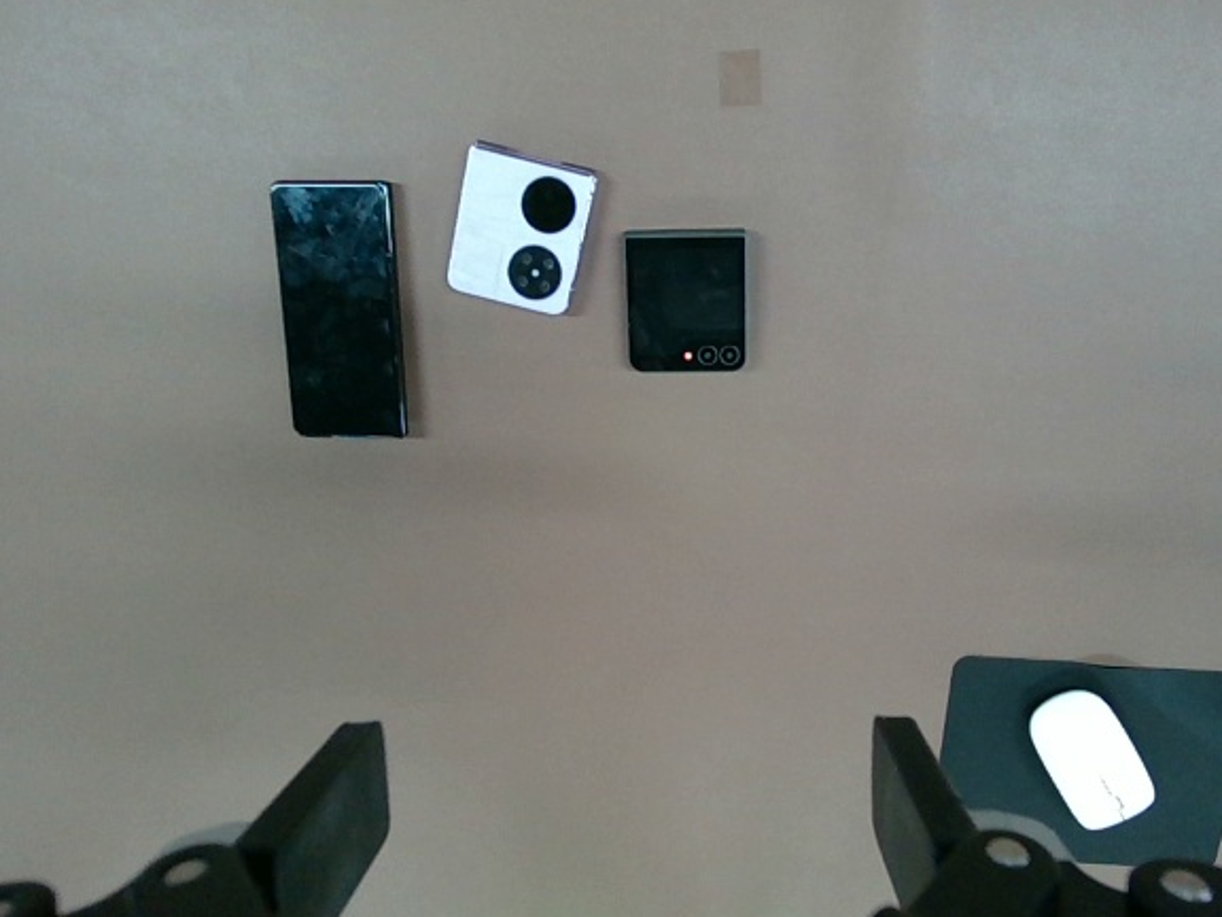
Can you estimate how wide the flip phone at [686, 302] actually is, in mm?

~71 millimeters.

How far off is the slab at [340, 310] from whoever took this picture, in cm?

~50.0 centimeters.

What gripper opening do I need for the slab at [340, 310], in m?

~0.073 meters.

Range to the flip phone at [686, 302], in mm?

~492 millimeters.

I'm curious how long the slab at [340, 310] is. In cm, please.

~15.3 centimeters.

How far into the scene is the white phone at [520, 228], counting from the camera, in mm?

~478 millimeters.

